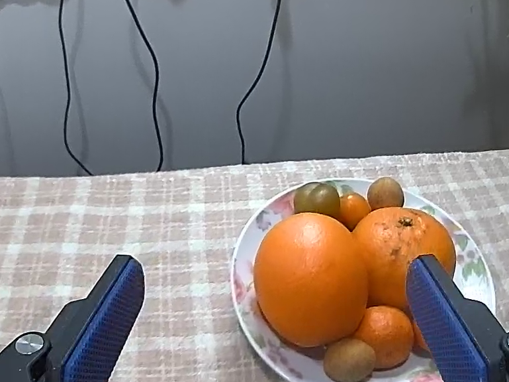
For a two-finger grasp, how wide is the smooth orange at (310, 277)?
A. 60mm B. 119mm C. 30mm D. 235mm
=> A. 60mm
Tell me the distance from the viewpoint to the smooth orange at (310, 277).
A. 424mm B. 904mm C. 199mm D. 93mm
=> C. 199mm
